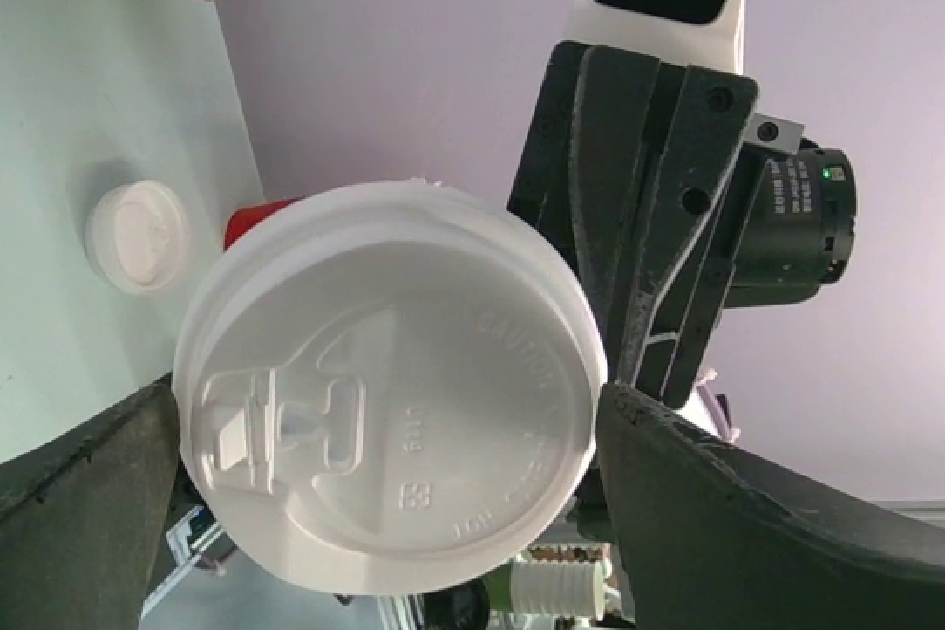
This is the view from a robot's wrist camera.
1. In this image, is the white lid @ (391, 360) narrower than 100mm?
yep
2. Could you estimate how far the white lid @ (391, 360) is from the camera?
about 140mm
